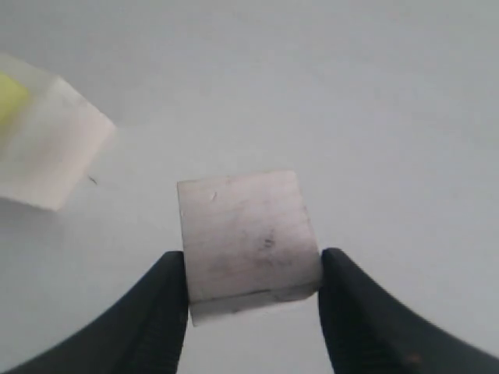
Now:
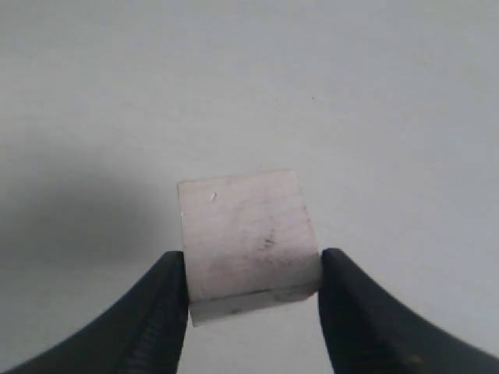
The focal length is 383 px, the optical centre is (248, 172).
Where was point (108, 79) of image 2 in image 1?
[211, 142]
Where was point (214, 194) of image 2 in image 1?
moved
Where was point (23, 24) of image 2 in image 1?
[152, 90]
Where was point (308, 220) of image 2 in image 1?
moved
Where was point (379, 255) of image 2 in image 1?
hidden
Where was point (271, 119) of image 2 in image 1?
[335, 186]
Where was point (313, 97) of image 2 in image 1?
[374, 168]
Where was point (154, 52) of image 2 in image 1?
[247, 119]
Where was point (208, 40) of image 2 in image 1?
[291, 109]
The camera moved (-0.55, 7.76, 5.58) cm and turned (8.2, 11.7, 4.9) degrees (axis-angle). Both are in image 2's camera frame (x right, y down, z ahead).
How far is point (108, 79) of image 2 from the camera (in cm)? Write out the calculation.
Match in image 1: (211, 142)
Lens distortion: small
Without the rotation = (211, 142) rotated by (-8.2, -11.7, -4.9) degrees = (129, 204)
Parallax in y = 204 − 79 = 125 px
Pixels from centre = 204 − 172 = 32 px
Depth = (focal length × move down − pixels from centre × move ahead) / parallax = (383 × 7.76 − 32 × 5.58) / 125 = (2972.08 − 178.56) / 125 = 2793.52 / 125 = 22.3 cm
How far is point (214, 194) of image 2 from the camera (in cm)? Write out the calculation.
Match in image 1: it moved, so can't triangulate
Estimated depth ≈ 12.1 cm
